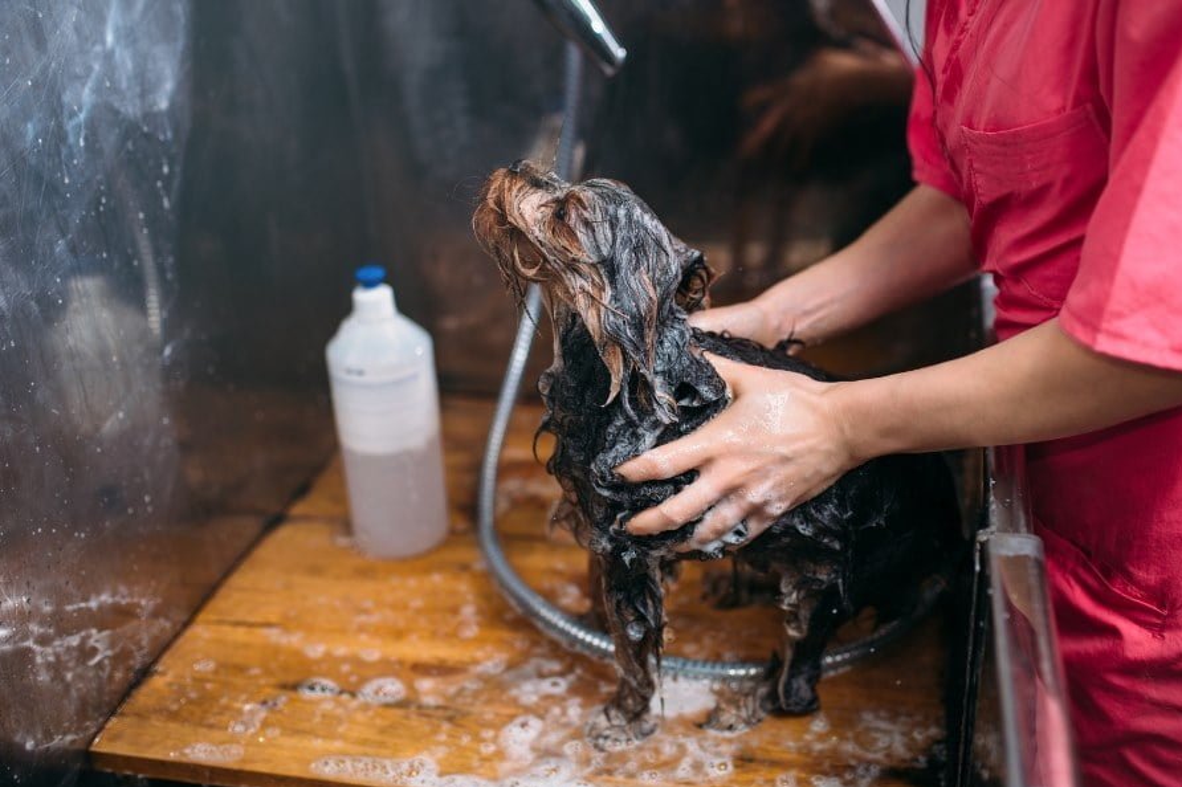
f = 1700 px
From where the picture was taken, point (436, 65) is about 1.59 m away.
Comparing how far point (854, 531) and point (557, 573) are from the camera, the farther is point (557, 573).
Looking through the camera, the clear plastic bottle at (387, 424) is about 1.41 m away.
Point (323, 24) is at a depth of 1.53 m.
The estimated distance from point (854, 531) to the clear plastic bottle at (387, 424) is 0.46 m.
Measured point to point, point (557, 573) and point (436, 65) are 0.50 m apart.
